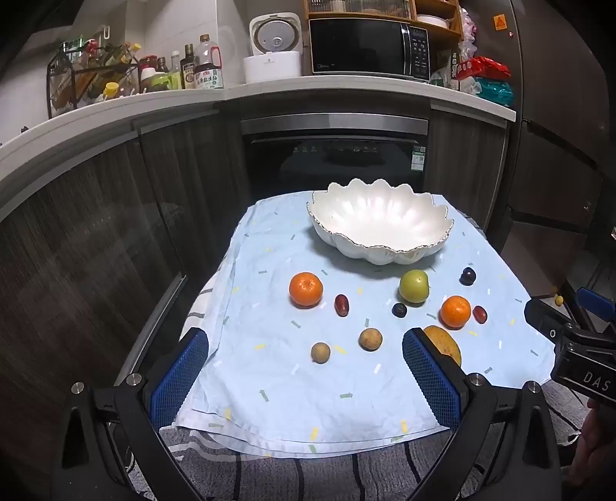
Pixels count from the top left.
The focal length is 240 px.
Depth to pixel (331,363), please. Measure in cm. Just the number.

25.6

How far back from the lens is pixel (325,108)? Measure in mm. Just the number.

576

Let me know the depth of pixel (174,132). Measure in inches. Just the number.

15.6

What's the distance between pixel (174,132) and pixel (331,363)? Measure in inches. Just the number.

20.6

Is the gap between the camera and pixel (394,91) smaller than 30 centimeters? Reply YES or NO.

NO

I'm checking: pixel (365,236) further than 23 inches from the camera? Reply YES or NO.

NO

